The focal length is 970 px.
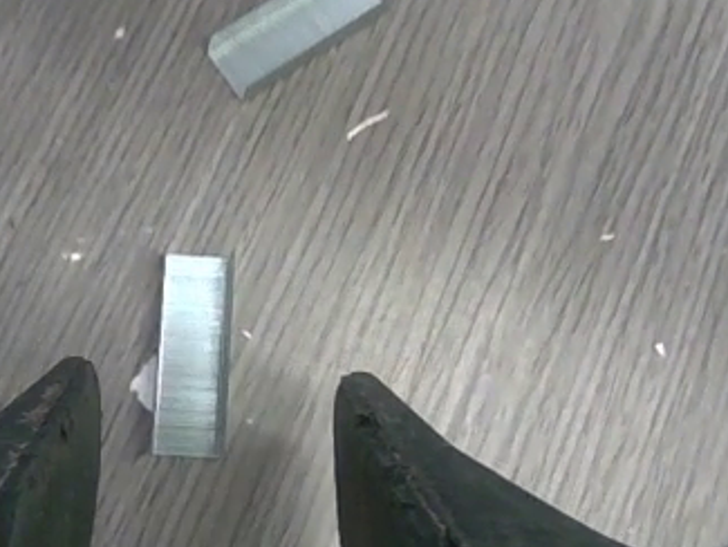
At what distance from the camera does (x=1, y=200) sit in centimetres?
17.0

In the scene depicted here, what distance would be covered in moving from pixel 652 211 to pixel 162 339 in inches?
3.95

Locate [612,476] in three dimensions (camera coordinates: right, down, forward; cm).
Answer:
(4.5, 3.7, 18.7)

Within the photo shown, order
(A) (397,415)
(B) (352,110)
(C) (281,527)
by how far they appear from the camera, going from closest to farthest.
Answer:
(A) (397,415)
(C) (281,527)
(B) (352,110)

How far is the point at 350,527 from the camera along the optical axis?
0.396 feet

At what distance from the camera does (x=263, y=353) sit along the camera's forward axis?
0.17m

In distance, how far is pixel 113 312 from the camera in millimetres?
170

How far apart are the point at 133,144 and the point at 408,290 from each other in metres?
0.06

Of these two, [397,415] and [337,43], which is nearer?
[397,415]

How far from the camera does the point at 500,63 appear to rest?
7.88 inches

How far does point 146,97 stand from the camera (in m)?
0.18

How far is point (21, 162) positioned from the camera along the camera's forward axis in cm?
17.2

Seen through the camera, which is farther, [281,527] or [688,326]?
[688,326]

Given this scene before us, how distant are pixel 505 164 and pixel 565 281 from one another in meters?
0.03

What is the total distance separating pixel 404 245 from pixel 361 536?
84 mm

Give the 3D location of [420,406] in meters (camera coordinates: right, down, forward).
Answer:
(0.010, 0.024, 0.181)

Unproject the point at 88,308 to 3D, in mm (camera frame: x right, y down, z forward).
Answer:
(-50, 6, 169)

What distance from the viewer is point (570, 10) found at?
0.21 m

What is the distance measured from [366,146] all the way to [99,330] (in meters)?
0.06

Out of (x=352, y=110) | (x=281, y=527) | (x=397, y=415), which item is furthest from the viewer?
(x=352, y=110)

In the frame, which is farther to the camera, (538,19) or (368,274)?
(538,19)

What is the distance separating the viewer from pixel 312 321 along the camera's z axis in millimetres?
179

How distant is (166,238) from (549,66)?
8.6 cm
